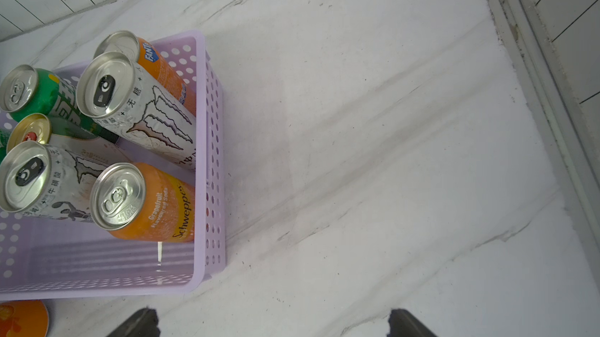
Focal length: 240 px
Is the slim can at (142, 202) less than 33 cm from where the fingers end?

Yes.

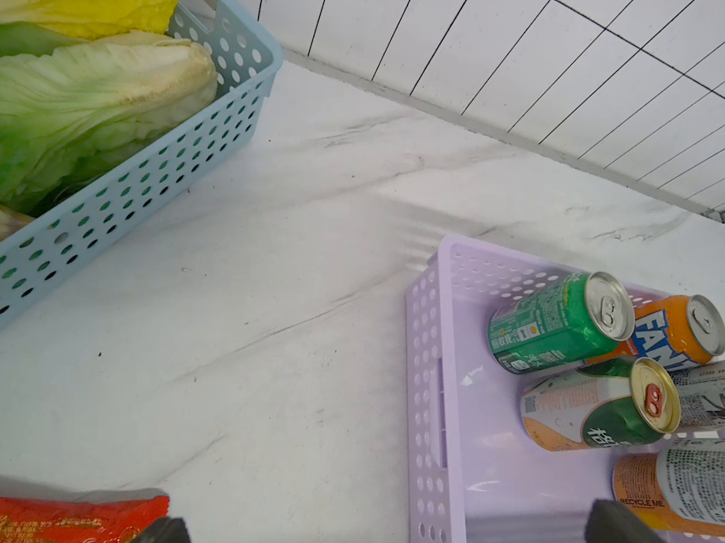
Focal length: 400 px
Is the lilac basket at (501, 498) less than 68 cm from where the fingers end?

Yes.

